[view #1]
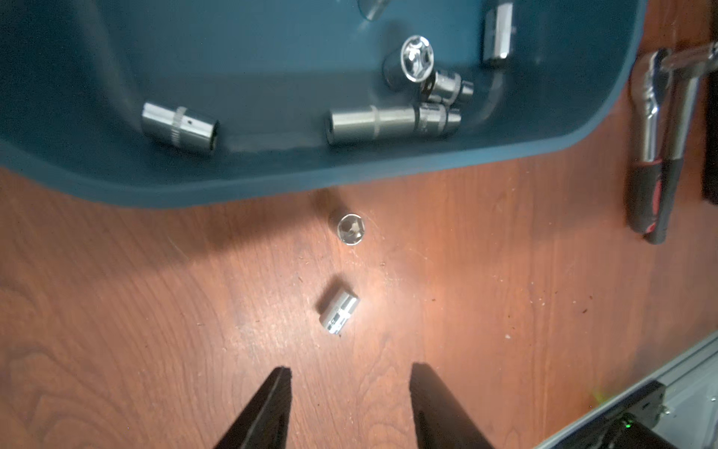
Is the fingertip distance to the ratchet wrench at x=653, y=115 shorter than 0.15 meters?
no
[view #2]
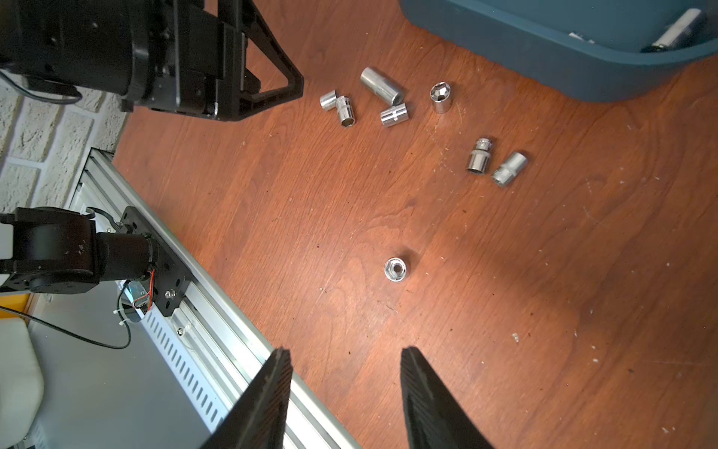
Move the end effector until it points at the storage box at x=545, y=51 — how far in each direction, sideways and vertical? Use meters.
right: 0.122 meters and up: 0.107 meters
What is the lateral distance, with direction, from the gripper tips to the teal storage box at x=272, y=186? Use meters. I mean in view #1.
left: 0.026 meters
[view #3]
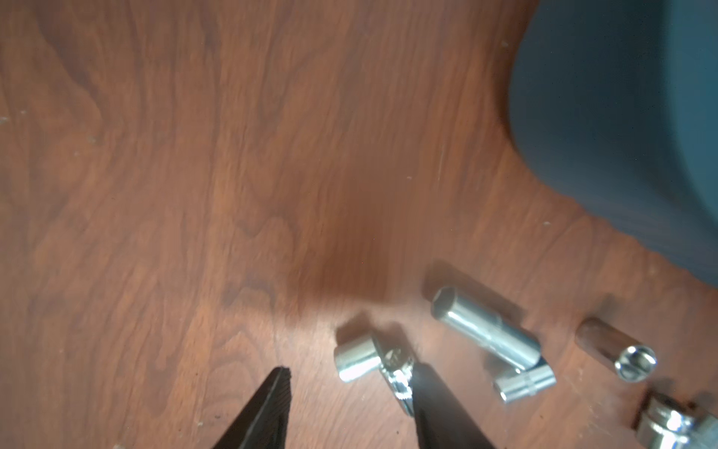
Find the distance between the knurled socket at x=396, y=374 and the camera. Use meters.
around 0.113 meters
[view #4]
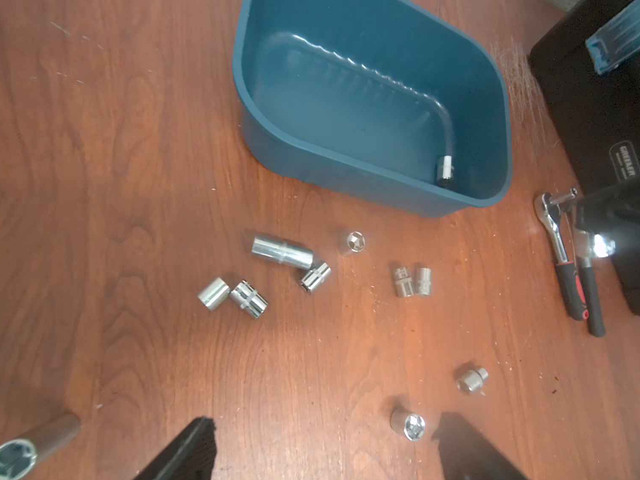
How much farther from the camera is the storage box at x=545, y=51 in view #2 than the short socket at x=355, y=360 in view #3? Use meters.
0.047 meters
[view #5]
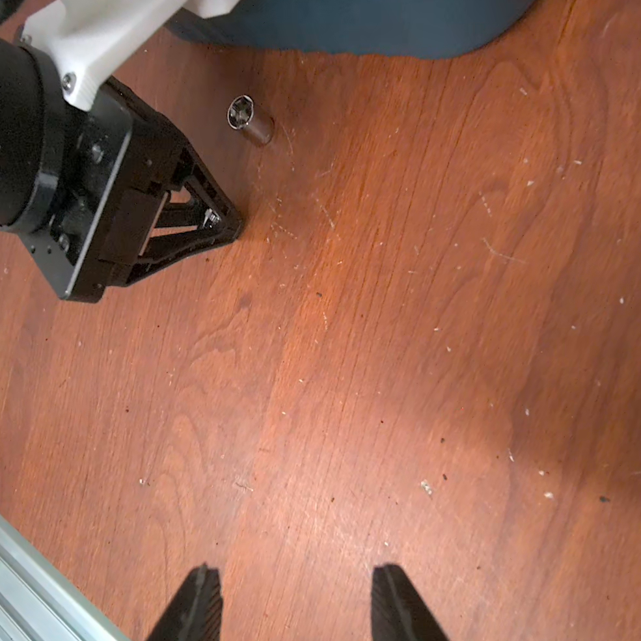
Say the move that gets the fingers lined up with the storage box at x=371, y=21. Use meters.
right: 0.026 meters and up: 0.118 meters
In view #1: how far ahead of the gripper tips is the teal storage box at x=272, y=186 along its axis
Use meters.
around 0.014 meters
